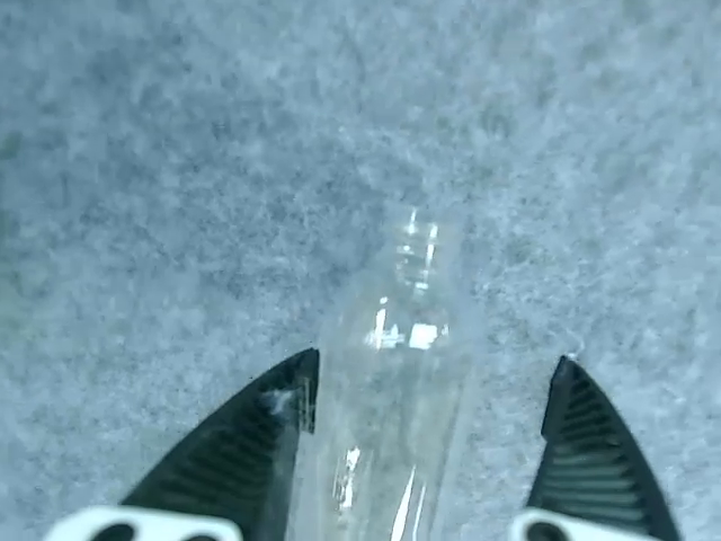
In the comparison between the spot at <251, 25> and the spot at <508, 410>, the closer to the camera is the spot at <251, 25>.
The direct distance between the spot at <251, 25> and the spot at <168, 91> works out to 0.026 m.
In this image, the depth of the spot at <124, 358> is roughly 0.150 m.
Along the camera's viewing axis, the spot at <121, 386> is 0.153 m out.
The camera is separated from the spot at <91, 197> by 0.134 m.
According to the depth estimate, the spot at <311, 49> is 0.123 m from the camera.
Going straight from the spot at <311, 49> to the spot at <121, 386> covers 0.111 m.
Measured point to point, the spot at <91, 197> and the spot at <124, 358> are 0.048 m apart.
